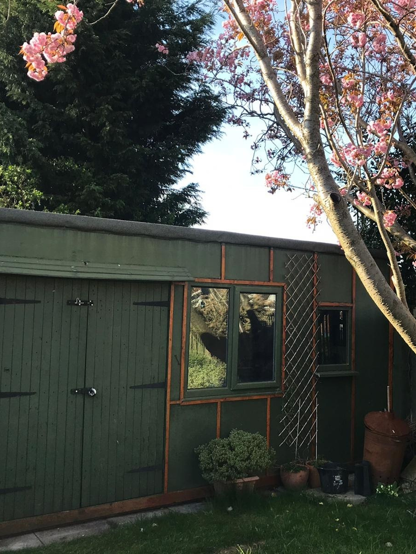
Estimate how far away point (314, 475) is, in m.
5.93
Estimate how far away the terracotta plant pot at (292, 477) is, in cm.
579.3
